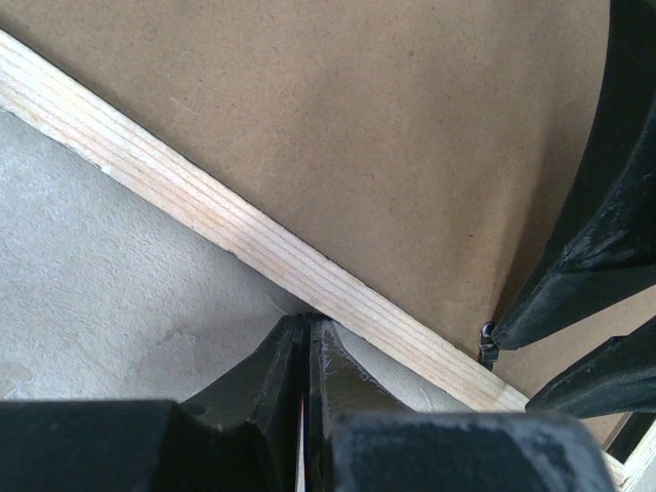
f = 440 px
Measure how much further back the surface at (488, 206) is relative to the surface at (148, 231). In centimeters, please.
2.6cm

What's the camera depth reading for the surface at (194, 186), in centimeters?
12.2cm

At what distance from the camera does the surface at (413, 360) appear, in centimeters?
15.0cm

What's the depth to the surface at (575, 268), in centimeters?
13.0cm

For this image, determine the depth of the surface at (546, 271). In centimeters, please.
13.4cm

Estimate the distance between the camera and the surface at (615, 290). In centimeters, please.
14.2cm

